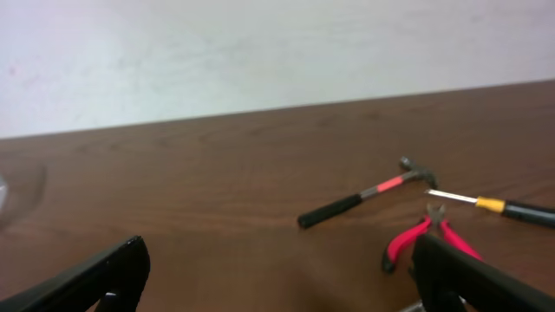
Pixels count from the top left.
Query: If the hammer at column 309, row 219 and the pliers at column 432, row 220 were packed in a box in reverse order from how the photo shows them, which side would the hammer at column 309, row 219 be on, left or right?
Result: Right.
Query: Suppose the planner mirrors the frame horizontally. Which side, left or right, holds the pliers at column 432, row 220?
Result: Left.
